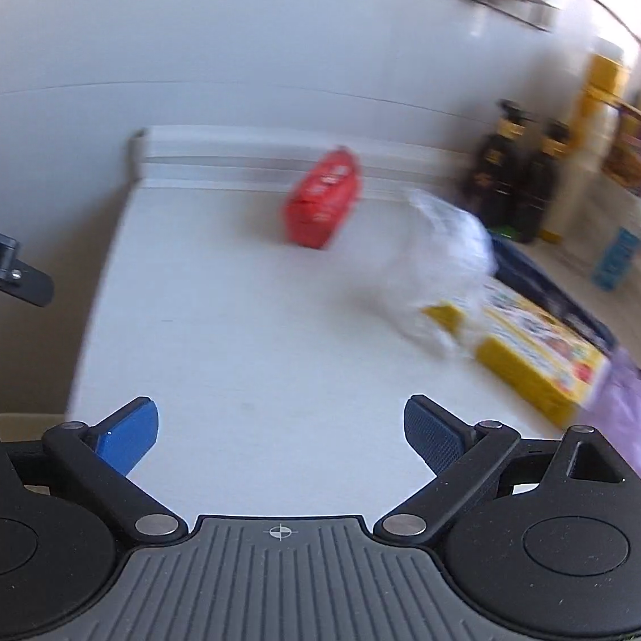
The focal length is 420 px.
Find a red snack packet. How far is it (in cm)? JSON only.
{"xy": [323, 205], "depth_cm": 39.4}
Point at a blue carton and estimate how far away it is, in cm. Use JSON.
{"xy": [615, 259], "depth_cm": 37.9}
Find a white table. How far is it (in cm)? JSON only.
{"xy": [224, 350], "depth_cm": 31.8}
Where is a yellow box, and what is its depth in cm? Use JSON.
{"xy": [537, 355], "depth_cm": 30.5}
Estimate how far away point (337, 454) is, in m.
0.26
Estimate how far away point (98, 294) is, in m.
0.35
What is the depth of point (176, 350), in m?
0.31
